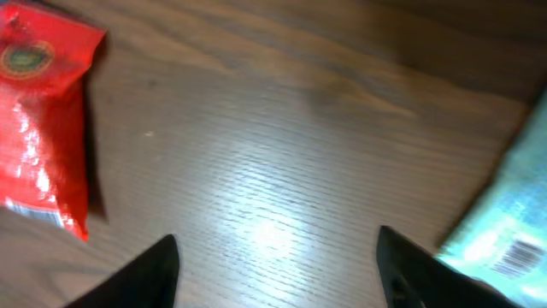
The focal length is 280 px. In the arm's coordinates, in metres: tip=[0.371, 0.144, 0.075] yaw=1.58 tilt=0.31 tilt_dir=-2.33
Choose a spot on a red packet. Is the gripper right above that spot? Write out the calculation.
Red packet: pixel (48, 43)
Going straight down, the gripper lands at: (302, 180)
Error right in the image ≈ -0.164 m
Error up in the image ≈ 0.086 m
Image right, in the arm's axes = (cos(yaw), sin(yaw)) = (cos(1.58), sin(1.58)) = (-0.009, 1.000)
Image up, in the arm's axes = (-sin(yaw), cos(yaw)) = (-1.000, -0.009)
Move = error right * image right + error up * image up = -0.164 * (-0.009, 1.000) + 0.086 * (-1.000, -0.009) = (-0.085, -0.165) m
Goal = tip + move = (0.371, 0.144) + (-0.085, -0.165) = (0.286, -0.021) m
Distance to move = sqrt((-0.085)^2 + (-0.165)^2) = 0.186 m
Lined up (within 0.02 m)? 0.186 >= 0.02, so no
